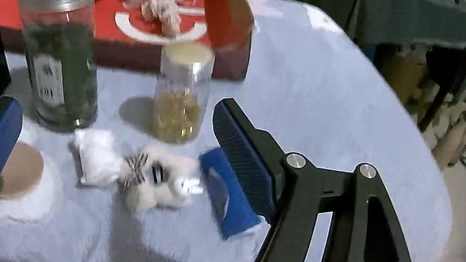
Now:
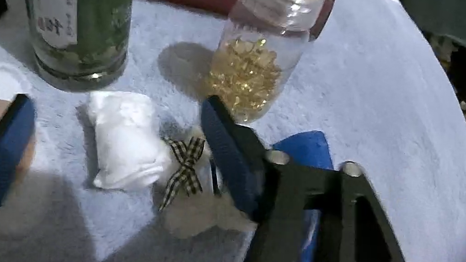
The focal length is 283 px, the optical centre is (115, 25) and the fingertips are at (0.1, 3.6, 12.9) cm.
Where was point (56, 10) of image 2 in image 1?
[50, 83]
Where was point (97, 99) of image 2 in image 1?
[79, 135]
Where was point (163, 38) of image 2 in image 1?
[121, 94]
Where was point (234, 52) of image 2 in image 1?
[166, 100]
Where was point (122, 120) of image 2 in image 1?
[94, 145]
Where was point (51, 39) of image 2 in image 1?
[48, 101]
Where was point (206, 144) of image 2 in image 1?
[148, 156]
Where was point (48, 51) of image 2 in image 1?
[46, 109]
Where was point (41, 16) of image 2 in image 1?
[41, 87]
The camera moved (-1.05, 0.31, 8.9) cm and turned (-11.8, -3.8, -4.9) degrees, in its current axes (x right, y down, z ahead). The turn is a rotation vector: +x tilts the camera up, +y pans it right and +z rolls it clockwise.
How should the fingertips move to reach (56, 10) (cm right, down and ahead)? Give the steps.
Match in image 1: (50, 83)
Lens distortion: too large to triangulate
Depth by eye ≈ 12.3 cm
Right of the camera = (x - centre x) × depth / focal length = (56 - 115) × 12.3 / 283 = -2.6 cm
Down from the camera = (y - centre y) × depth / focal length = (10 - 25) × 12.3 / 283 = -0.7 cm
Offset = (right, down, depth) - fingertips = (-2.6, -0.7, 12.3) - (0.1, 3.6, 12.9) = (-2.7, -4.3, -0.6) cm
Between the fingers? no
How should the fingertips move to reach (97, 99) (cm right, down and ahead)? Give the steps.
Match in image 1: (79, 135)
Lens distortion: too large to triangulate
Depth by eye ≈ 13.0 cm
Right of the camera = (x - centre x) × depth / focal length = (97 - 115) × 13.0 / 283 = -0.8 cm
Down from the camera = (y - centre y) × depth / focal length = (99 - 25) × 13.0 / 283 = 3.4 cm
Offset = (right, down, depth) - fingertips = (-0.8, 3.4, 13.0) - (0.1, 3.6, 12.9) = (-0.9, -0.2, 0.1) cm
Between the fingers? yes
